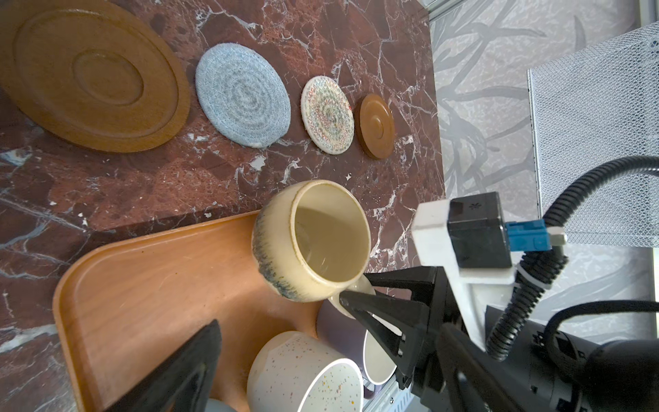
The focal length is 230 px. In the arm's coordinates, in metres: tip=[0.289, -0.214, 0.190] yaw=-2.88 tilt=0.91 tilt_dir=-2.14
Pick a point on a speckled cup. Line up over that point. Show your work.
Speckled cup: pixel (303, 378)
Spot straight below the gripper: (198, 276)
Error right in the picture: about 0.061 m
Error up in the picture: about -0.076 m
Picture right, in the arm's axes = (cos(yaw), sin(yaw)) = (cos(-2.88), sin(-2.88)) = (-0.966, -0.259)
Picture up, in the arm's axes = (-sin(yaw), cos(yaw)) = (0.259, -0.966)
Move = error right * picture right + error up * picture up = 0.061 * (-0.966, -0.259) + (-0.076) * (0.259, -0.966) = (-0.079, 0.058) m
Target = tip + move = (0.289, -0.214) + (-0.079, 0.058) = (0.210, -0.156) m
Distance to move = sqrt((-0.079)^2 + 0.058^2) = 0.098 m
Lined up before moving (within 0.02 m)? 0.098 >= 0.02, so no
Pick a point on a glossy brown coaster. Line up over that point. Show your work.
Glossy brown coaster: pixel (374, 117)
Spot straight below the gripper: (198, 276)
Error right in the picture: about 0.275 m
Error up in the picture: about 0.230 m
Picture right, in the arm's axes = (cos(yaw), sin(yaw)) = (cos(-2.88), sin(-2.88)) = (-0.966, -0.259)
Picture up, in the arm's axes = (-sin(yaw), cos(yaw)) = (0.259, -0.966)
Move = error right * picture right + error up * picture up = 0.275 * (-0.966, -0.259) + 0.230 * (0.259, -0.966) = (-0.206, -0.293) m
Target = tip + move = (0.289, -0.214) + (-0.206, -0.293) = (0.083, -0.507) m
Distance to move = sqrt((-0.206)^2 + (-0.293)^2) = 0.358 m
Lined up before moving (within 0.02 m)? 0.358 >= 0.02, so no
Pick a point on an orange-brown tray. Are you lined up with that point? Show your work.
Orange-brown tray: pixel (147, 288)
Spot straight below the gripper: (198, 276)
Error right in the picture: about -0.038 m
Error up in the picture: about -0.003 m
Picture right, in the arm's axes = (cos(yaw), sin(yaw)) = (cos(-2.88), sin(-2.88)) = (-0.966, -0.259)
Picture up, in the arm's axes = (-sin(yaw), cos(yaw)) = (0.259, -0.966)
Move = error right * picture right + error up * picture up = -0.038 * (-0.966, -0.259) + (-0.003) * (0.259, -0.966) = (0.036, 0.013) m
Target = tip + move = (0.289, -0.214) + (0.036, 0.013) = (0.325, -0.201) m
Distance to move = sqrt(0.036^2 + 0.013^2) = 0.038 m
Lined up (within 0.02 m)? 0.038 >= 0.02, so no
